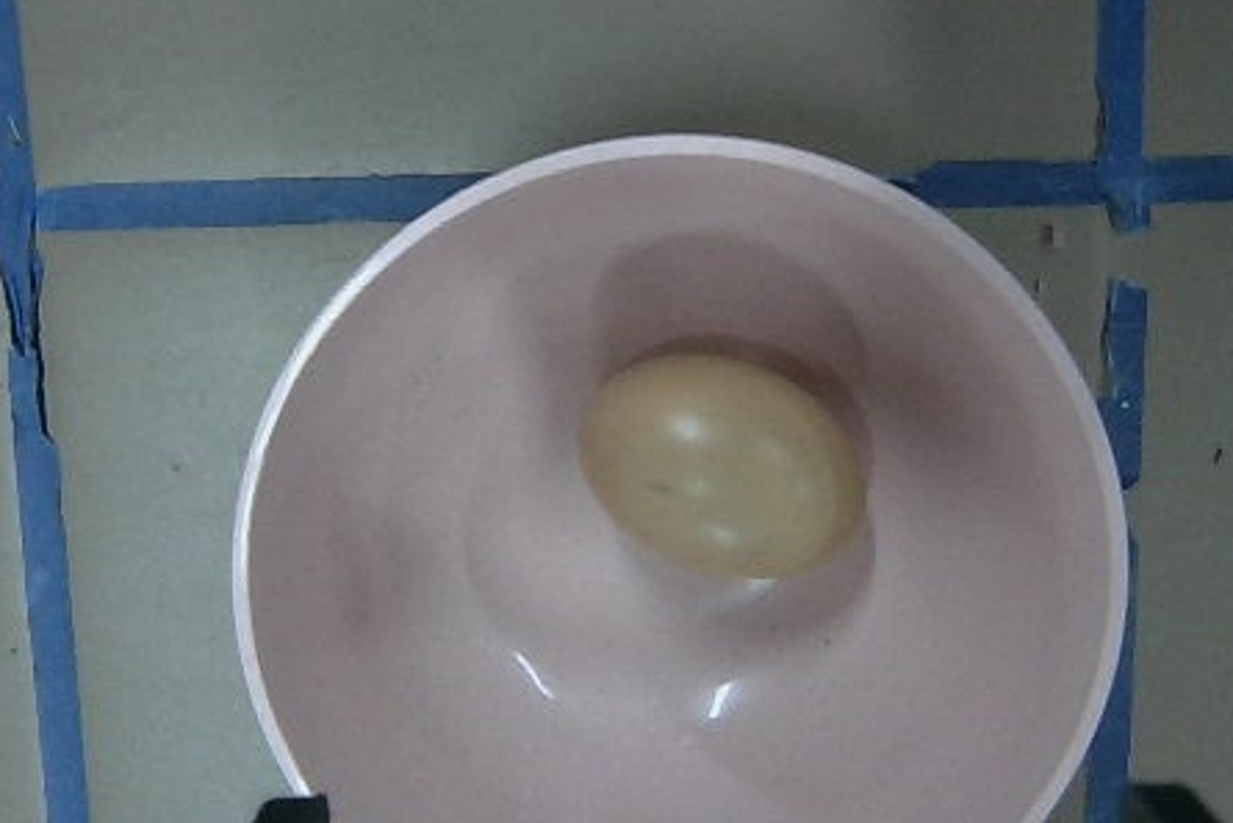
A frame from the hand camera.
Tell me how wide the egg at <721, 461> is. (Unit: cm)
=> About 5.6 centimeters
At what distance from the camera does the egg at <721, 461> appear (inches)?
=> About 9.4 inches
